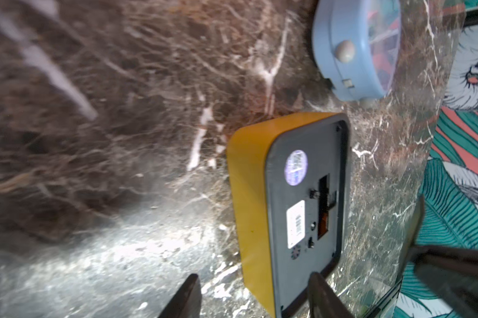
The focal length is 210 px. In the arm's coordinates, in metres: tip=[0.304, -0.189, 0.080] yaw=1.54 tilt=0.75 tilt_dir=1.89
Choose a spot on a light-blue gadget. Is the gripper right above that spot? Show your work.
Light-blue gadget: at (356, 30)
Spot straight below the gripper: (190, 228)
Gap right in the image ≈ 0.102 m
Gap up in the image ≈ 0.122 m
Image right, in the arm's axes = (cos(yaw), sin(yaw)) = (cos(1.54), sin(1.54)) = (0.031, 1.000)
Image up, in the arm's axes = (-sin(yaw), cos(yaw)) = (-1.000, 0.031)
Move = gap right * image right + gap up * image up = 0.102 * (0.031, 1.000) + 0.122 * (-1.000, 0.031) = (-0.119, 0.106) m
Target = tip + move = (0.304, -0.189) + (-0.119, 0.106) = (0.185, -0.083) m
Distance to move = sqrt((-0.119)^2 + 0.106^2) = 0.159 m
Lined up (within 0.02 m)? 0.159 >= 0.02, so no
